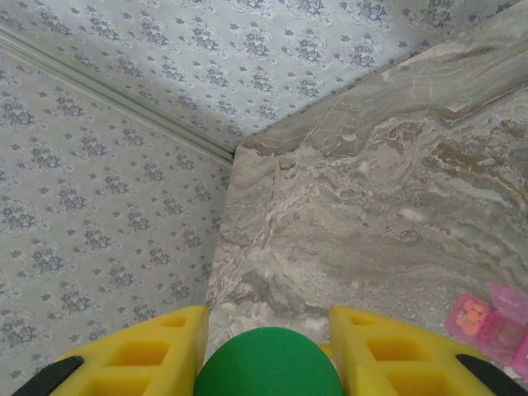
measured fingertip distance to the green cap (mm) ... 18
